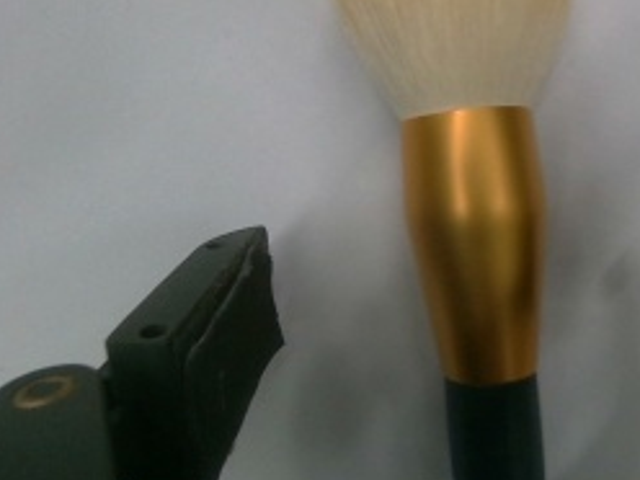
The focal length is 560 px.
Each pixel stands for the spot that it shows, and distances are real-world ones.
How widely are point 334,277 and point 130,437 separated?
0.179ft

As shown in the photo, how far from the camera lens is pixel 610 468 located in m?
0.11

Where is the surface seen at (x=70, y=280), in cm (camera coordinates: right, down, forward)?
(-4.9, 0.8, 12.1)

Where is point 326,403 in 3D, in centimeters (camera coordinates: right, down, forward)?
(0.2, 3.3, 11.6)

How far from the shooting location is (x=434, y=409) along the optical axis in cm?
11.3

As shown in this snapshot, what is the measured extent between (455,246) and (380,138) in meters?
0.04

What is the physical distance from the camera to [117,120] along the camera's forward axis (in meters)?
0.12

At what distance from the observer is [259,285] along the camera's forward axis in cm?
9.0

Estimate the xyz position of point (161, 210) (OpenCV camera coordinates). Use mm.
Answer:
(-31, -6, 118)

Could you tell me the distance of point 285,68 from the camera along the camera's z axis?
0.375 ft

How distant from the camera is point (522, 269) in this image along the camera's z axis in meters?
0.09

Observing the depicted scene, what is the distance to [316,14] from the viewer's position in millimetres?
113

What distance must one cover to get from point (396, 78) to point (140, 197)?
0.06 metres

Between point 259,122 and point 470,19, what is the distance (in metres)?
0.05

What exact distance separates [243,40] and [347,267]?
5.0 cm

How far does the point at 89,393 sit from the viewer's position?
0.07 m

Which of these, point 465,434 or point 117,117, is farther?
point 117,117

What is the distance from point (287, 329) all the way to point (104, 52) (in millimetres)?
66

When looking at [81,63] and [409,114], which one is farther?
[81,63]

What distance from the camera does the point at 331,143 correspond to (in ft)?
0.37
